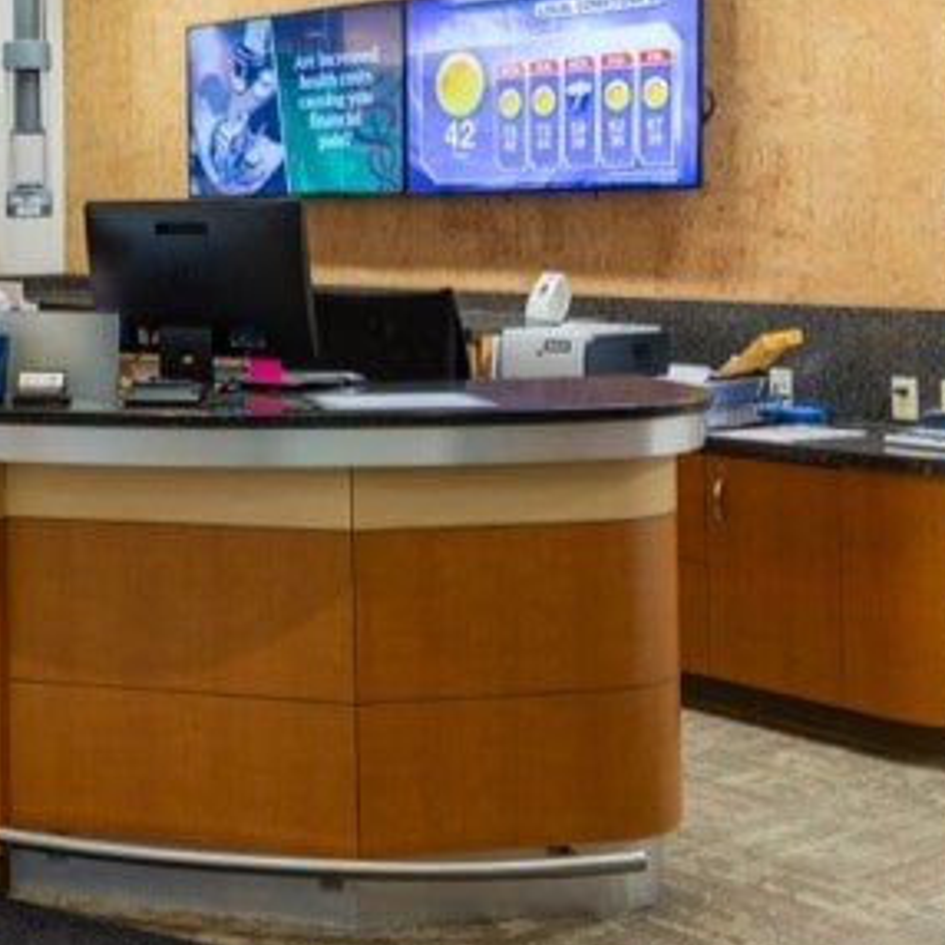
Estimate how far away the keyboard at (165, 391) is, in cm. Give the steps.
Opposite edges: (123, 391), (206, 391)
Physical span ≈ 18.9 cm
Apparent span = 206 − 123 = 83 px
Focal length ≈ 1880 px
Depth = focal length × physical span / apparent span = 1880 × 18.9 / 83 = 428.1 cm
